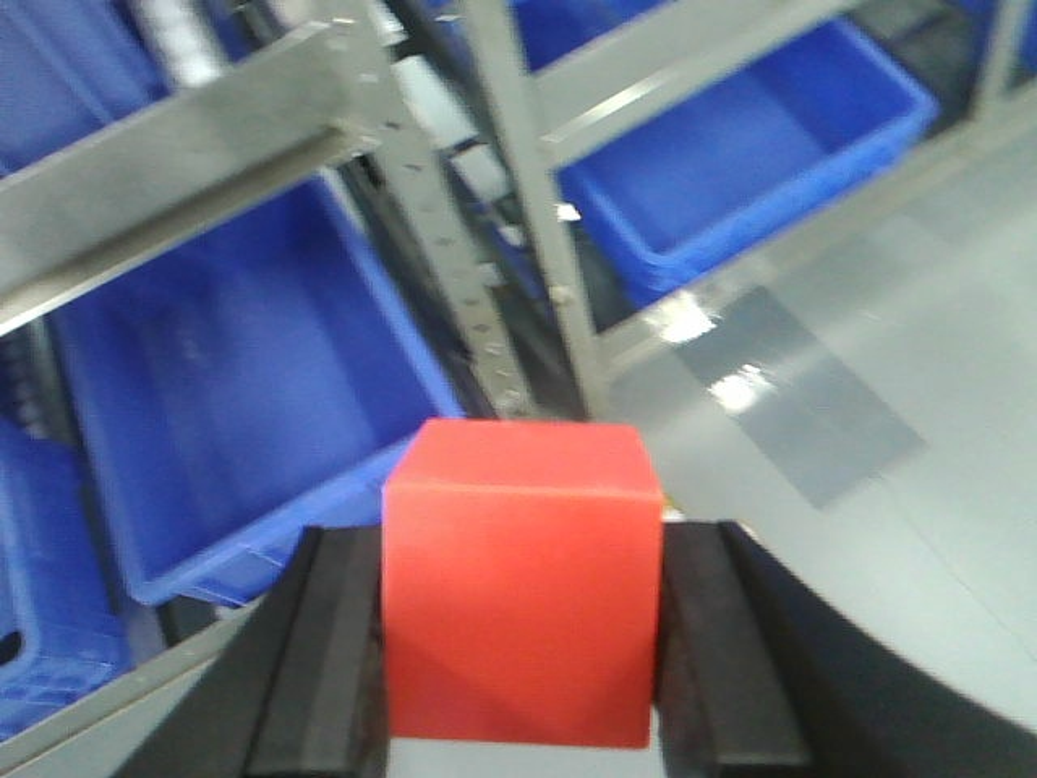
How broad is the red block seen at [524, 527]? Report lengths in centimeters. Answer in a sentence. The red block seen at [524, 527] measures 3.4 centimeters across.
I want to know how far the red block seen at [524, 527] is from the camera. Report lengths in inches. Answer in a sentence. The range from the camera to the red block seen at [524, 527] is 3.9 inches.
